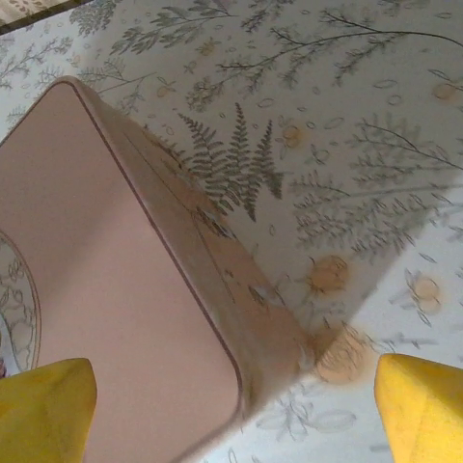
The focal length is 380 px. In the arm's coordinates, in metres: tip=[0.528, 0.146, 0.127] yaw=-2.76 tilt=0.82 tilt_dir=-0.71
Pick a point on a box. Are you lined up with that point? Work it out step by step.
Box: at (83, 246)
Going straight down, the gripper lands at: (328, 352)
Offset right in the image: about -0.078 m
Offset up in the image: about 0.045 m
Image right, in the arm's axes = (cos(yaw), sin(yaw)) = (cos(-2.76), sin(-2.76)) = (-0.928, -0.372)
Image up, in the arm's axes = (-sin(yaw), cos(yaw)) = (0.372, -0.928)
Move = offset right * image right + offset up * image up = -0.078 * (-0.928, -0.372) + 0.045 * (0.372, -0.928) = (0.089, -0.013) m
Target = tip + move = (0.528, 0.146) + (0.089, -0.013) = (0.617, 0.133) m
Distance to move = sqrt(0.089^2 + (-0.013)^2) = 0.090 m
Lined up (within 0.02 m)? 0.090 >= 0.02, so no
